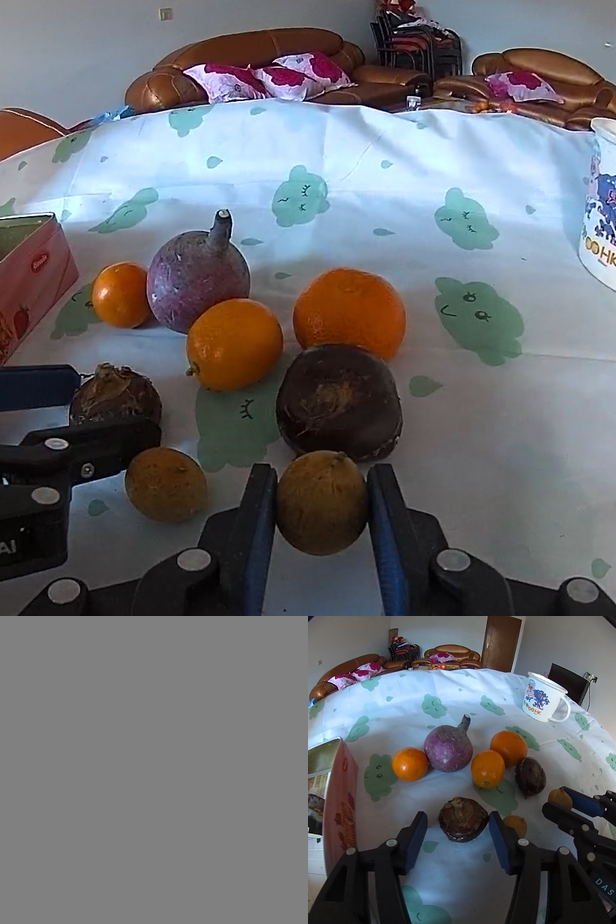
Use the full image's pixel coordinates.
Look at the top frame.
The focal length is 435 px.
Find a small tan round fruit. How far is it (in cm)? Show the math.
Position in the image: (322, 505)
Opposite edges: (321, 449), (321, 555)
Span in pixels = 555 - 449 = 106 px
Physical span ≈ 2.8 cm
Distance = focal length * physical span / span in pixels = 435 * 2.8 / 106 = 11.5 cm
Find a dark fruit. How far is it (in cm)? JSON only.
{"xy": [116, 398], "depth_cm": 15.2}
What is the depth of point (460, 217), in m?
0.289
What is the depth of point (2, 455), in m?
0.089
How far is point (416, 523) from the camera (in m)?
0.090
